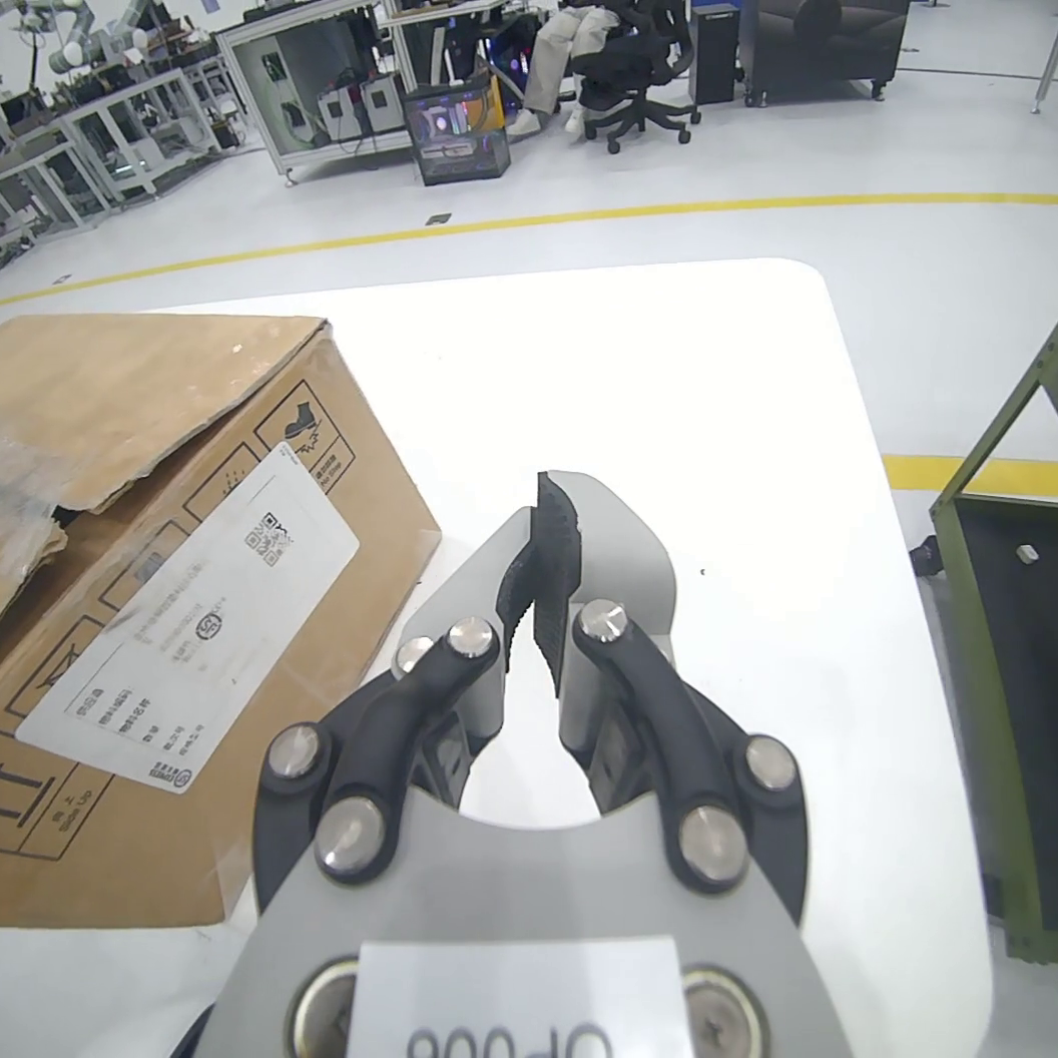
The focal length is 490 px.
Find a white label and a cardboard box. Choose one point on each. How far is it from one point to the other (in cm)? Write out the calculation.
White label: at (153, 695), depth ≈ 16.8 cm
Cardboard box: at (77, 446), depth ≈ 17.8 cm
Difference in the image plane ≈ 9.9 cm
Depth difference = 17.8 - 16.8 = 1.0 cm
Distance = √(difference in the image plane² + depth difference²) = √(9.9² + 1.0²) = 10.0 cm
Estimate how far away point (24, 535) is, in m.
0.14
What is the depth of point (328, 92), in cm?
274.9
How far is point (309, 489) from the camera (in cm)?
21.6
